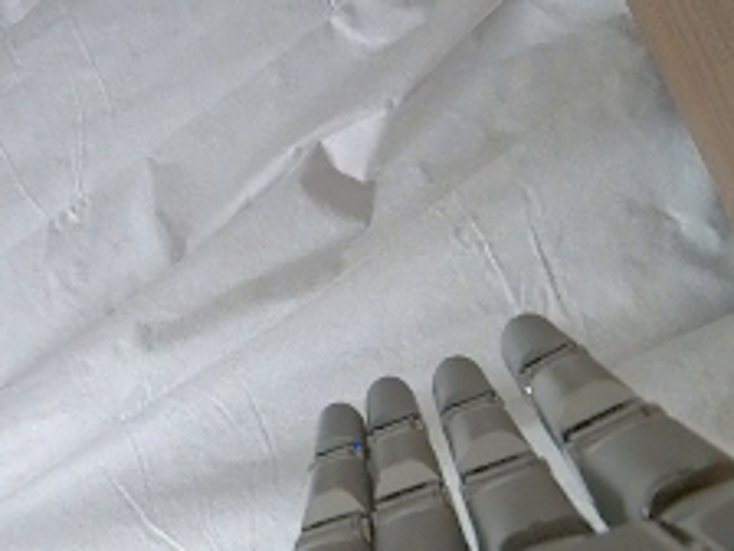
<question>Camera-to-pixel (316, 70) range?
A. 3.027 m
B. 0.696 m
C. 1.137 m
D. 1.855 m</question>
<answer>B. 0.696 m</answer>
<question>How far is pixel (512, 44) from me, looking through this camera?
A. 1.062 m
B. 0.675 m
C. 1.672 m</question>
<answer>B. 0.675 m</answer>
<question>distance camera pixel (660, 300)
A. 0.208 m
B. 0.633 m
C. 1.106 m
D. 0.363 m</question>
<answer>B. 0.633 m</answer>
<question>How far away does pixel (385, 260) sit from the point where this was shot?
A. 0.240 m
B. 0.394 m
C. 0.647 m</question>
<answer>C. 0.647 m</answer>
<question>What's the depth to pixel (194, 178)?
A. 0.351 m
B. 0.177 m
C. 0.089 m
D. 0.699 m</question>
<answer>D. 0.699 m</answer>
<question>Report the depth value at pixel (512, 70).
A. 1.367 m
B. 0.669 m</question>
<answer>B. 0.669 m</answer>
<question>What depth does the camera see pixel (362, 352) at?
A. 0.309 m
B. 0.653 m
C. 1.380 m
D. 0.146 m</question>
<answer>B. 0.653 m</answer>
